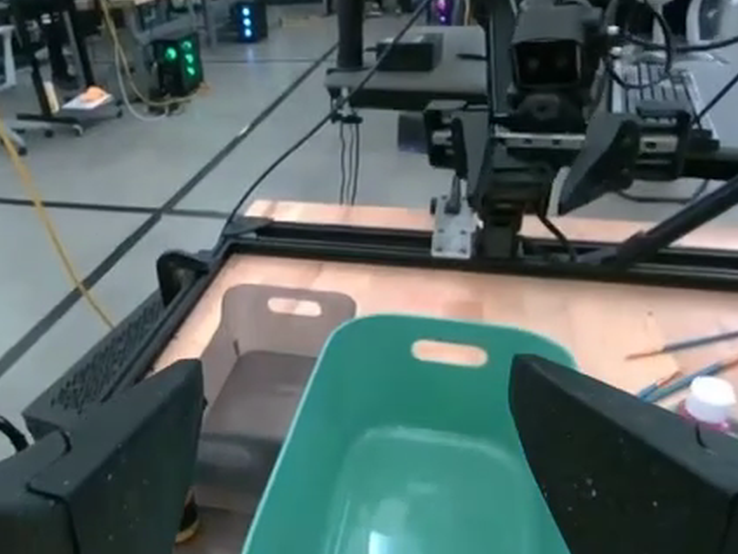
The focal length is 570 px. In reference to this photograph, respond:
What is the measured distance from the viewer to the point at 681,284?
2.380ft

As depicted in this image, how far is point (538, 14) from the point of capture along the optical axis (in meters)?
0.411

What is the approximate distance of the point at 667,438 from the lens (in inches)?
2.95

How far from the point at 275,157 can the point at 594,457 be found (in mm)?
3500

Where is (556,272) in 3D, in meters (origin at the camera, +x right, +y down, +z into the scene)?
(0.231, -0.005, 0.741)

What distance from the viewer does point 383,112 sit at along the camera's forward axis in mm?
3901

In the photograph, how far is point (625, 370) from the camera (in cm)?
60.0

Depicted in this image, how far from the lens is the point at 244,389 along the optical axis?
55.9 centimetres

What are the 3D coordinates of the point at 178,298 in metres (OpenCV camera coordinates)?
(-0.230, 0.026, 0.657)

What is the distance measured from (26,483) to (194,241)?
2.646m

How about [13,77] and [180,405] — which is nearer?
[180,405]

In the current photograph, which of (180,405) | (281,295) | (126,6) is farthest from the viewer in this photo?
(126,6)

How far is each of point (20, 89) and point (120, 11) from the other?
108.7 cm

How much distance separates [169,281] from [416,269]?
1.077 feet

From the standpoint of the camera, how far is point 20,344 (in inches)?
74.92

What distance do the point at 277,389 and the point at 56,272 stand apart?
85.37 inches

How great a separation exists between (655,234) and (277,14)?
253.90 inches

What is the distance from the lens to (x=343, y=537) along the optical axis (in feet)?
1.393

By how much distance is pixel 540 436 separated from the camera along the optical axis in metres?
0.099

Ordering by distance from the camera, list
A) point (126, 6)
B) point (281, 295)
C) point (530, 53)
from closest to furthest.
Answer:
point (530, 53), point (281, 295), point (126, 6)

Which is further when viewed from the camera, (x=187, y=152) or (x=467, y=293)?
(x=187, y=152)

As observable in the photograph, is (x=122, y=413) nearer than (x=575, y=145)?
Yes

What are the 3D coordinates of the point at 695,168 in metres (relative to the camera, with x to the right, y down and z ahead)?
(0.507, -0.171, 0.947)
